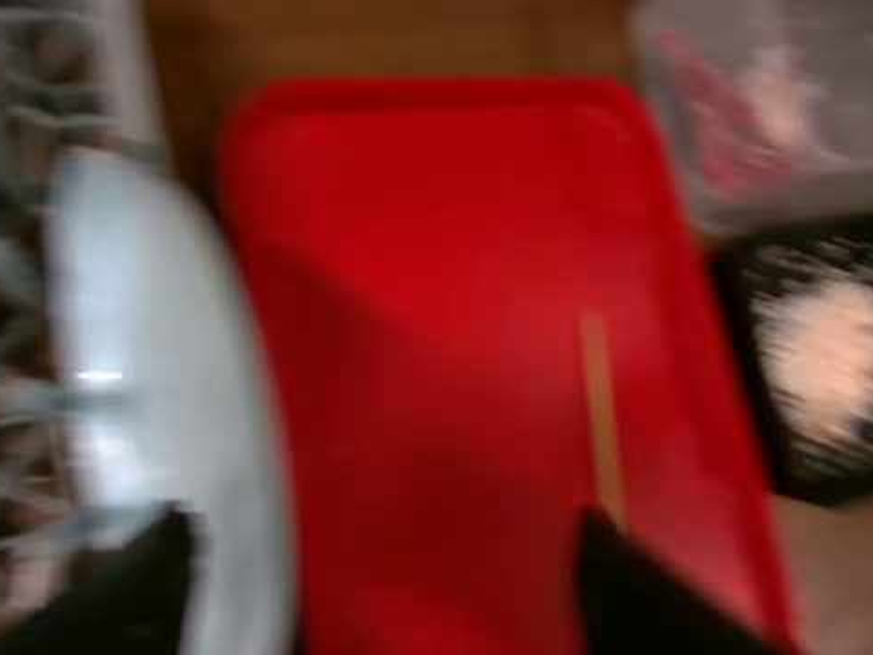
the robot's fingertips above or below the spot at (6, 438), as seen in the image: below
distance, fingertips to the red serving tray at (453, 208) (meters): 0.293
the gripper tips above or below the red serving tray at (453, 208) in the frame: below
